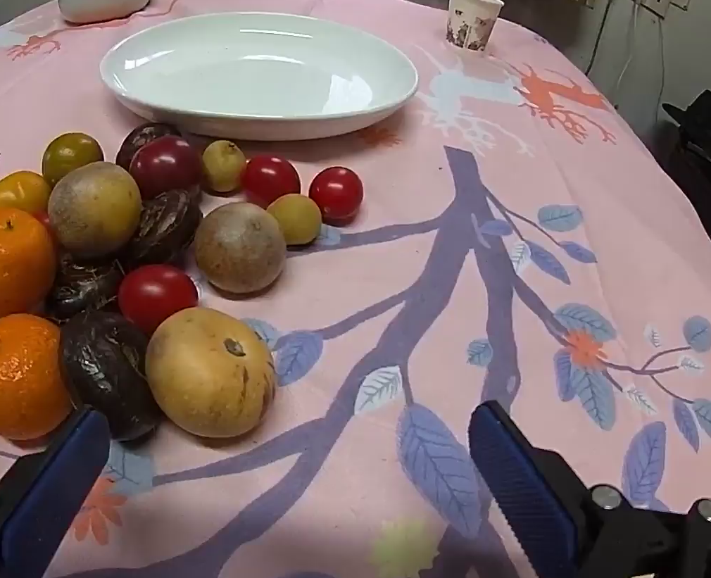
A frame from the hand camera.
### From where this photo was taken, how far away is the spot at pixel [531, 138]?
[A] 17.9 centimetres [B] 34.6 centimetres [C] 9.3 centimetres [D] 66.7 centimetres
B

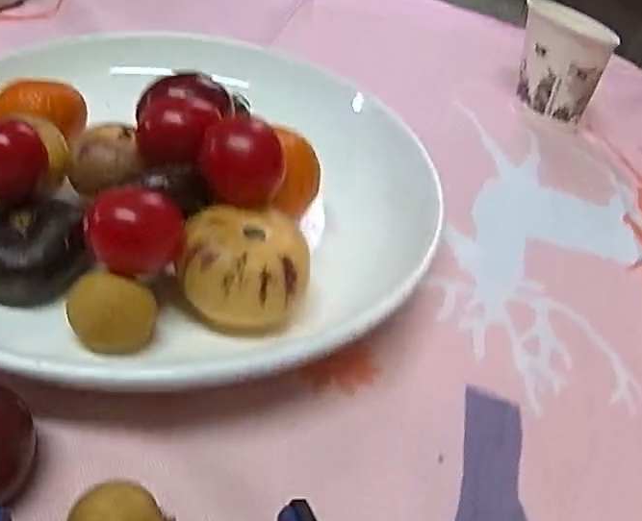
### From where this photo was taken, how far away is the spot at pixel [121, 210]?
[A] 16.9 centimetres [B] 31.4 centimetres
A

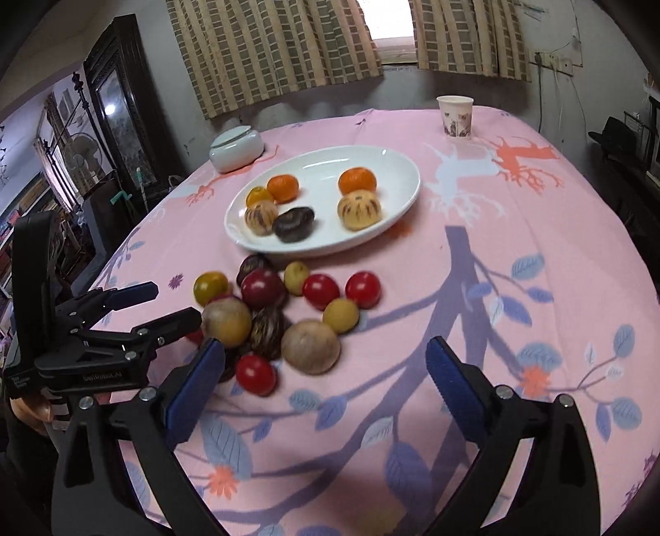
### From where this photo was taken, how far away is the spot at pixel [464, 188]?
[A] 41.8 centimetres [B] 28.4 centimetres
B

